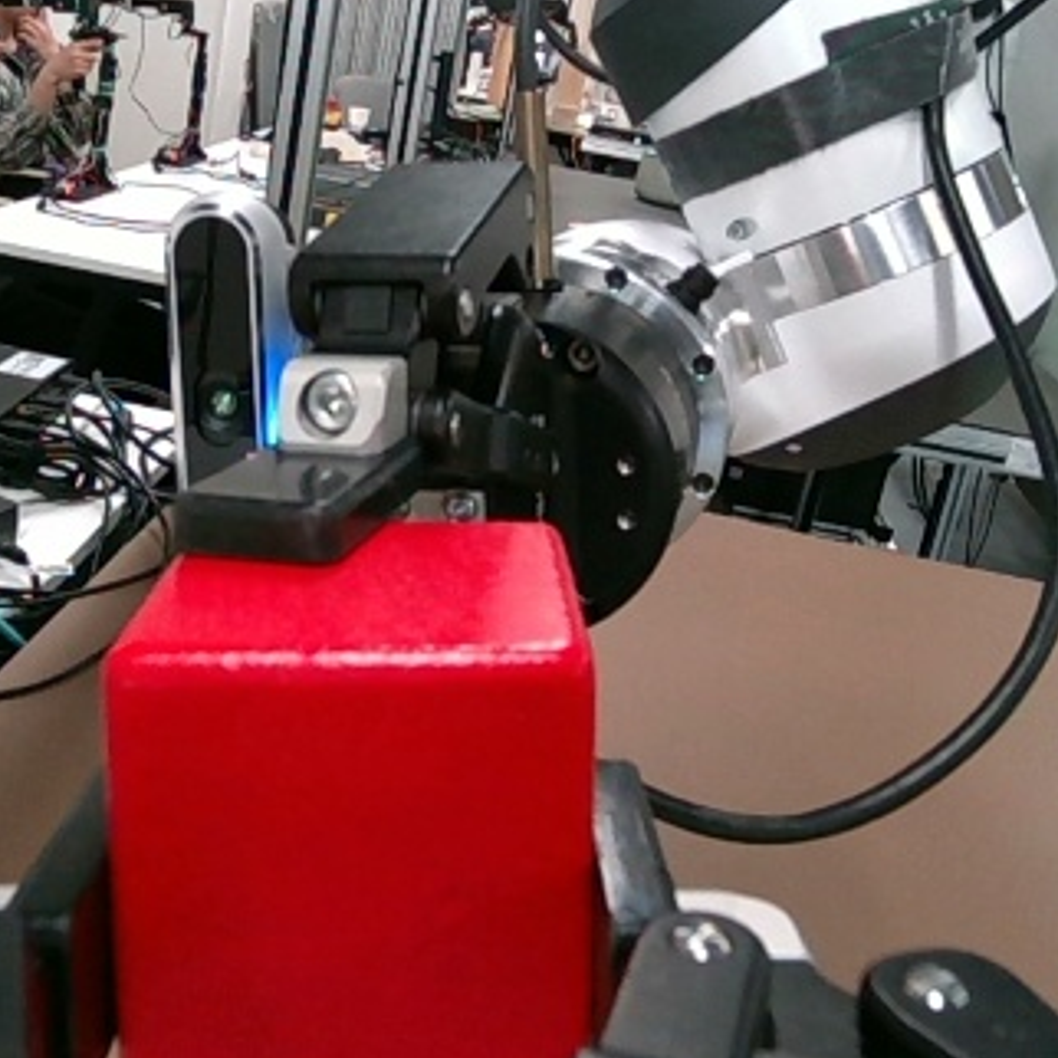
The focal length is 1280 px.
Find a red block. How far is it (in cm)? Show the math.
Position in the image: (349, 750)
Opposite edges: (108, 815), (588, 807)
Span in pixels = √((588 - 108)² + (815 - 807)²) = 480 px
Real span ≈ 4.8 cm
Distance = focal length × real span / span in pixels = 1280 × 4.8 / 480 = 12.8 cm
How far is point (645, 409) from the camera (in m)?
0.335
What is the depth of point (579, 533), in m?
0.348
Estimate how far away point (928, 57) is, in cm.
34.7
